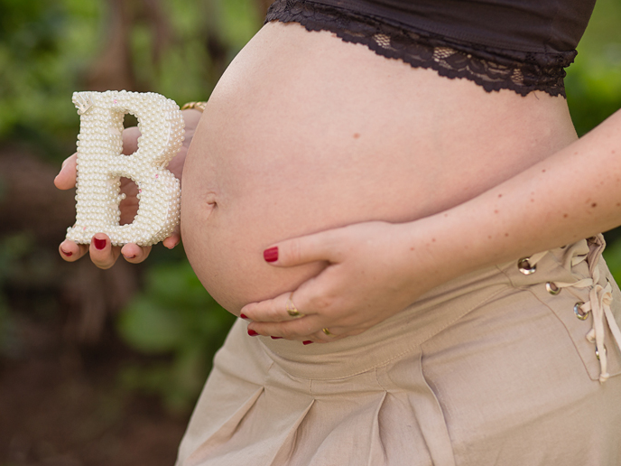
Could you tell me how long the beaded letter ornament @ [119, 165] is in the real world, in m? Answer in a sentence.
Along its longest axis, the beaded letter ornament @ [119, 165] measures 0.15 m.

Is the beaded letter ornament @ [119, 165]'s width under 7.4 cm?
No.

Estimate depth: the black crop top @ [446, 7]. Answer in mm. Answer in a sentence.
The distance between the lens and the black crop top @ [446, 7] is 788 mm.

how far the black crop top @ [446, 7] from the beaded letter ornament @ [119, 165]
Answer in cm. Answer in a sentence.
The straight-line distance between the black crop top @ [446, 7] and the beaded letter ornament @ [119, 165] is 35 cm.

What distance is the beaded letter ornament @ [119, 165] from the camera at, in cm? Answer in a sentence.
Looking through the camera, the beaded letter ornament @ [119, 165] is about 89 cm away.

